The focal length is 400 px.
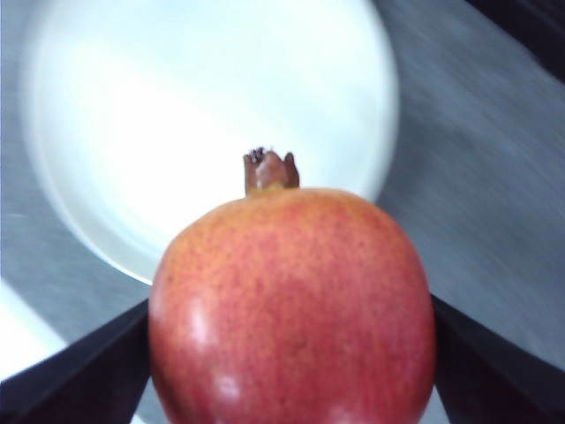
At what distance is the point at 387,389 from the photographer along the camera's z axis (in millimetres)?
83

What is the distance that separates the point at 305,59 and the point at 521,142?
123 millimetres

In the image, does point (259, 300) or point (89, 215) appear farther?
point (89, 215)

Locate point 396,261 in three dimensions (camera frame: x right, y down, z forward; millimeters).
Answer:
(25, 12, 94)

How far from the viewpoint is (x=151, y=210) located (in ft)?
0.805

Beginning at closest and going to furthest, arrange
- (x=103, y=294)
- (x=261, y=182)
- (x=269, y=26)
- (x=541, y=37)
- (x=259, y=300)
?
1. (x=259, y=300)
2. (x=261, y=182)
3. (x=541, y=37)
4. (x=269, y=26)
5. (x=103, y=294)

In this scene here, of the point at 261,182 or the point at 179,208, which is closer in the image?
the point at 261,182

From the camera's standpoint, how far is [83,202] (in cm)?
24.5

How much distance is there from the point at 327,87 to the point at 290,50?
0.097 feet

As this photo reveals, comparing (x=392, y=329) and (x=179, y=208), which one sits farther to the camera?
(x=179, y=208)

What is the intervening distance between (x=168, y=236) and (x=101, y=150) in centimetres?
6.7

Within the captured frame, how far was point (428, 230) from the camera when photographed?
21.8cm

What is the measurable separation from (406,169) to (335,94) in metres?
0.057

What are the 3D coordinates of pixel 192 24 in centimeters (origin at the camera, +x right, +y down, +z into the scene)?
(-5.7, -10.8, 23.3)

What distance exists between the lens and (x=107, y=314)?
256mm

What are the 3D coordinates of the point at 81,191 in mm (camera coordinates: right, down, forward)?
(-128, -12, 247)

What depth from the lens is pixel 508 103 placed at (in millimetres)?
208

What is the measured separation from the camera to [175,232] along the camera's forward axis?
24.3 centimetres

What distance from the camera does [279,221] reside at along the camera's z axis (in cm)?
9.1

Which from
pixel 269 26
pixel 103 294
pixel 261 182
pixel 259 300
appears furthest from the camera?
pixel 103 294

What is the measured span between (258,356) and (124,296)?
0.202 metres

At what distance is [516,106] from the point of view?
0.680 ft
